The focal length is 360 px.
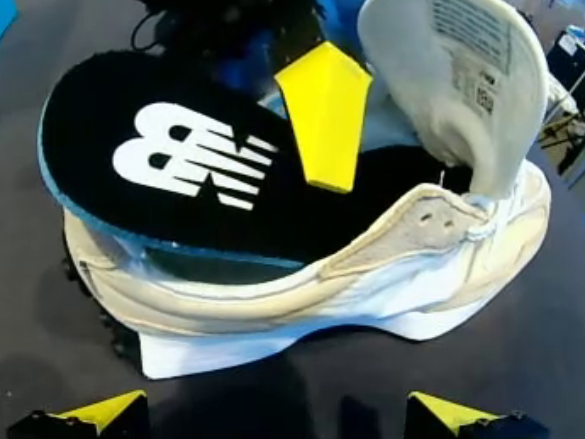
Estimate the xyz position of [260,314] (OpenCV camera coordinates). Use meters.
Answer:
(-0.010, 0.031, 0.114)

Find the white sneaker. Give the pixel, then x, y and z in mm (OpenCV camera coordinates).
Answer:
(300, 297), at (3, 25, 113)

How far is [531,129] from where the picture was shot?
0.09m

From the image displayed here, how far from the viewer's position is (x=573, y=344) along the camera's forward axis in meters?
0.20

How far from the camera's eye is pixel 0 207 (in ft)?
0.69

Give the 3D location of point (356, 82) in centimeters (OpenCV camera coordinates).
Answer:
(2.2, -4.7, 11.5)

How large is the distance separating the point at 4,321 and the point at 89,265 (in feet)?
0.46

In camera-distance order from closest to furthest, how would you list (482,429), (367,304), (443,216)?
(482,429), (443,216), (367,304)

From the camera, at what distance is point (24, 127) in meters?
0.26

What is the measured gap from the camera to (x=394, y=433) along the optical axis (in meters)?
0.16

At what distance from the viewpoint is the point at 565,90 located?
5.371 feet

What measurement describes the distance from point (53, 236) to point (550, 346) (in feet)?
1.18

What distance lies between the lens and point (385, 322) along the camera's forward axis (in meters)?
0.18

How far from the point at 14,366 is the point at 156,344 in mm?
107

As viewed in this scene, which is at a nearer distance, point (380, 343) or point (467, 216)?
point (467, 216)

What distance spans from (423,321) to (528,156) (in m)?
0.25

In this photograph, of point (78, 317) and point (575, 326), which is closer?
point (78, 317)

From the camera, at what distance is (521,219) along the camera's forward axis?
0.17 m
